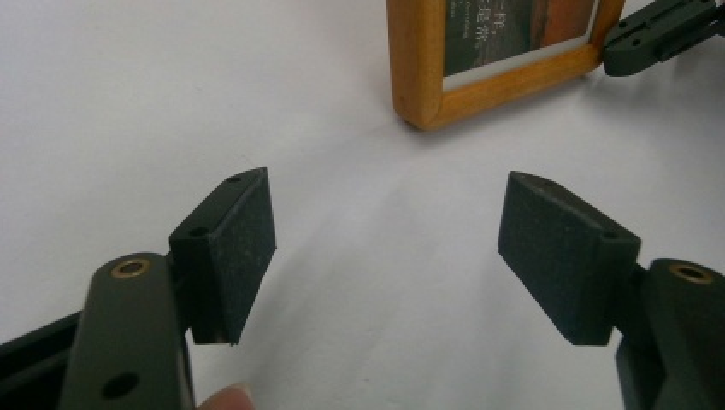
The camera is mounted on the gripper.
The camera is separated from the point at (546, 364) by 122 mm.
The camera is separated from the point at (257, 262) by 94 mm.
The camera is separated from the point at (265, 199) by 101 mm.
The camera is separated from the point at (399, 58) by 146 mm.
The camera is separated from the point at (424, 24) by 130 mm.
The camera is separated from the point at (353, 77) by 179 mm.
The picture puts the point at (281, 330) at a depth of 117 mm.
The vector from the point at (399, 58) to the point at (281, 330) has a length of 109 mm.
